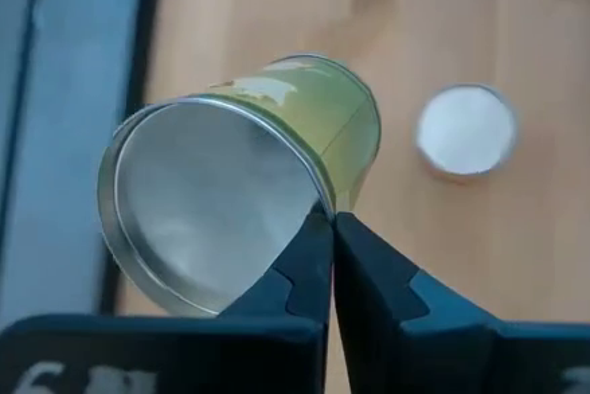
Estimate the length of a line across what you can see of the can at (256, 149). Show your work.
Physical size ~ 11.2 cm
Endpoints: (116, 260), (353, 74)
Size in the image = sqrt((353 - 116)**2 + (260 - 74)**2) = 301 px
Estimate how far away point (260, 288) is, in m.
0.07
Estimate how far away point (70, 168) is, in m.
1.58
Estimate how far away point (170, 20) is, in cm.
52.0
